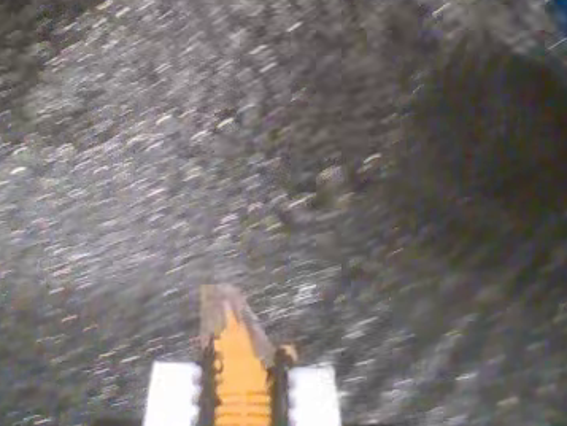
the spot at pixel (84, 371) depth (from camera): 0.41 metres
the spot at pixel (83, 307) ↔ the spot at pixel (289, 280) distance: 0.09 metres
distance from camera to the spot at pixel (196, 78): 0.45 metres
the spot at pixel (7, 372) to the spot at pixel (196, 78) straight line: 0.15 metres
the spot at pixel (289, 280) z distance from camera: 0.43 metres
the spot at pixel (43, 194) camera range: 0.42 metres
the spot at pixel (83, 307) camera distance: 0.42 metres
